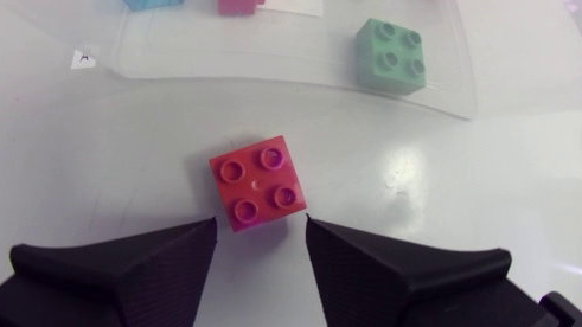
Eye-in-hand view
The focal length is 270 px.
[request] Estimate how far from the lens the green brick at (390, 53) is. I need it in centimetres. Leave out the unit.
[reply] 12.3
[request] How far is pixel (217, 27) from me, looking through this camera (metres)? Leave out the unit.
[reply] 0.123
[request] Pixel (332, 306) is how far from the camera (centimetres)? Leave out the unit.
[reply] 7.8
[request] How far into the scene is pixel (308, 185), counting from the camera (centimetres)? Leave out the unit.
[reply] 12.8
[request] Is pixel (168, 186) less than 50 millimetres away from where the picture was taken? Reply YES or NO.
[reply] NO
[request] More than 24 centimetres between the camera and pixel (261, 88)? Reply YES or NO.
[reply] NO
